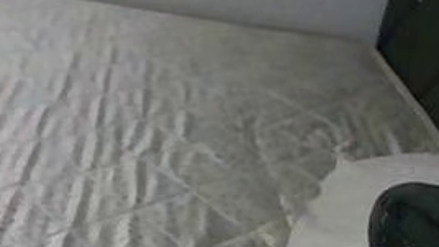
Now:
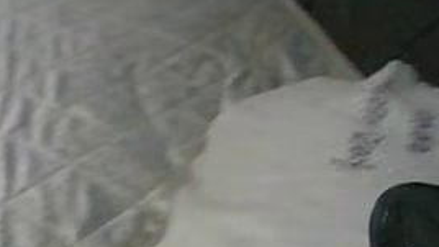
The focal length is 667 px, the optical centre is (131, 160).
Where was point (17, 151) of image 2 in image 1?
[147, 171]
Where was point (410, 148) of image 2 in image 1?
out of view
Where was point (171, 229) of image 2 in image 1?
[292, 245]
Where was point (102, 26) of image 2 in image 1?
[228, 82]
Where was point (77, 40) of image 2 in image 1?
[205, 89]
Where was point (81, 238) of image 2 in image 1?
out of view
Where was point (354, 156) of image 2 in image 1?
out of view
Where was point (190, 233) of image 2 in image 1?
out of view
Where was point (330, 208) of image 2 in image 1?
out of view
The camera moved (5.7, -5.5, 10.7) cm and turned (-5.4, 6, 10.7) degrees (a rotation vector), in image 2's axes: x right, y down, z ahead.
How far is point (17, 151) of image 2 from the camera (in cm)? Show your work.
Same point in image 1: (147, 171)
Lens distortion: small
Without the rotation = (147, 171) rotated by (5.4, -6, -10.7) degrees = (73, 112)
Parallax in x = 73 - 17 = 56 px
Pixels from centre = 73 - 131 = -58 px
Depth = (focal length · move right - pixels from centre · move ahead) / parallax = (667 · 5.7 - (-58) · 10.7) / 56 = (3801.9 - (-620.6)) / 56 = 4422.5 / 56 = 79.0 cm
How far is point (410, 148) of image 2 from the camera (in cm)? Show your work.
Same point in image 1: out of view, so can't triangulate
Estimated depth ≈ 50.5 cm
